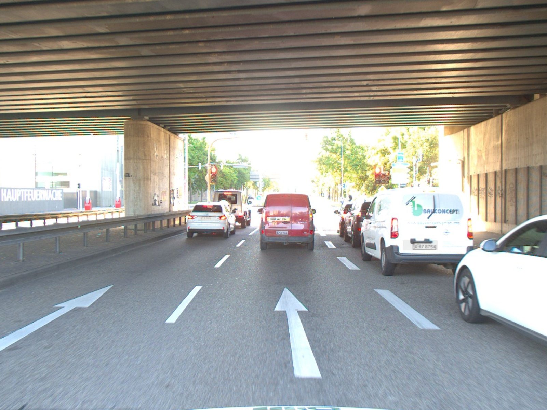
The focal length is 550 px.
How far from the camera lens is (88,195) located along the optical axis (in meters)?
59.5

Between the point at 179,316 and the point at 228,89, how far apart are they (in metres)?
12.7

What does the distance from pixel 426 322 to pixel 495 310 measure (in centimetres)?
95

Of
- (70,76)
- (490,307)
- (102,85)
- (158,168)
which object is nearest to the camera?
(490,307)

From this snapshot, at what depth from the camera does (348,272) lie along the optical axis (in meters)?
12.5

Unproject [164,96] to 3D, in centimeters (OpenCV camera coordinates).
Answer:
(-400, -382, 2025)

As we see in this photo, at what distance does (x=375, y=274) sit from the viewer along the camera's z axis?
12.1 m

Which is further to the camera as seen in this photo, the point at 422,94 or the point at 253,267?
the point at 422,94

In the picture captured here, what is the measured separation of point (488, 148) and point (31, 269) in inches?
761

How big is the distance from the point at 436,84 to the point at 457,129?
12716mm

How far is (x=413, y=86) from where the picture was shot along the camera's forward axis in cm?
1869

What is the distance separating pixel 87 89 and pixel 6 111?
7.18 m

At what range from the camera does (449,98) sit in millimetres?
23109

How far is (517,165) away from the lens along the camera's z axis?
67.9 ft

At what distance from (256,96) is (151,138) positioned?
6.80 metres

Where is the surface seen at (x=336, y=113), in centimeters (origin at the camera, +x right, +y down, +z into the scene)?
(285, -395, 2506)

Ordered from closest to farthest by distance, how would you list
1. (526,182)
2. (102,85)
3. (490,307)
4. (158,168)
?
1. (490,307)
2. (102,85)
3. (526,182)
4. (158,168)

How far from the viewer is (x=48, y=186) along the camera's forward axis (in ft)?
202

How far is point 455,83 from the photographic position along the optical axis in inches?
727

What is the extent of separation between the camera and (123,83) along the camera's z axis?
690 inches

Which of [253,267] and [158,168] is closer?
[253,267]

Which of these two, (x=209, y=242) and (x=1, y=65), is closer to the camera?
(x=1, y=65)

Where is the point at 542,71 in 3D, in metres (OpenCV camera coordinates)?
(7.99, -3.77, 16.46)
